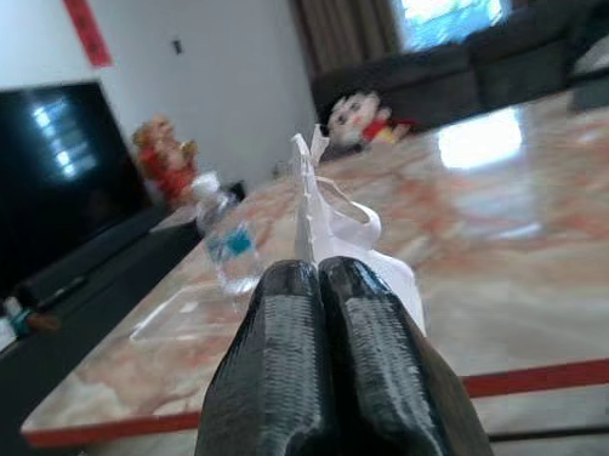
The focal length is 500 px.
- Could you estimate how far the spot at pixel (485,272) is from the camera? Measure in centimetres. Tell me briefly.
- Approximately 40.5 cm.
- Could you estimate how far the spot at pixel (485,235) is from the camera? Measure in centimetres. Tell me briefly.
- Approximately 47.0 cm.
- Could you estimate how far the spot at pixel (369,234) is from the camera? Measure in centimetres. Tell me briefly.
- Approximately 15.5 cm.
- Could you estimate how far the spot at pixel (487,234) is from the camera? Measure in centimetres. Tell me briefly.
- Approximately 47.2 cm.
- Could you estimate how far the spot at pixel (75,422) is from the camera? Measure in centimetres. Tell me briefly.
- Approximately 38.7 cm.
